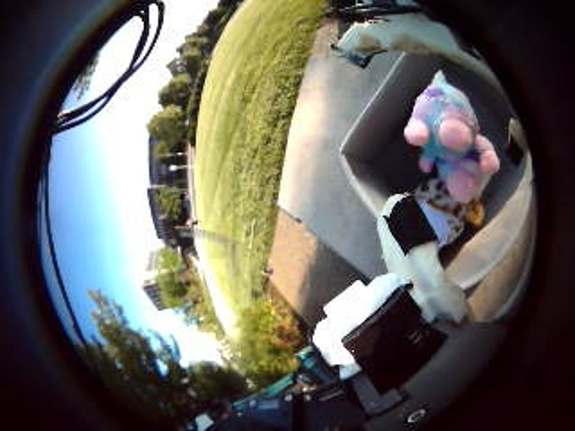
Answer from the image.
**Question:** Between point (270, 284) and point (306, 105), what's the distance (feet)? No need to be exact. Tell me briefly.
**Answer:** roughly 7 feet

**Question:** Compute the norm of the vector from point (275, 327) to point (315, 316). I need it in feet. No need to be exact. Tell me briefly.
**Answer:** 2 feet or so.

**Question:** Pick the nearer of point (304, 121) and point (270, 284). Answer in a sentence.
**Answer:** Point (304, 121) is in front.

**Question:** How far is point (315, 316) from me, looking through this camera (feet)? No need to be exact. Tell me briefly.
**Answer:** About 4 feet.

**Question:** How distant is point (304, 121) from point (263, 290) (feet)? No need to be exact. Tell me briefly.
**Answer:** Close to 8 feet.

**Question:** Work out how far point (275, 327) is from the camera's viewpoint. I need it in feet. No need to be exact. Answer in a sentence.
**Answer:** I'd say 5 feet.

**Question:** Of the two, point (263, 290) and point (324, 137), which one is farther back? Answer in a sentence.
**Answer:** I think point (263, 290).

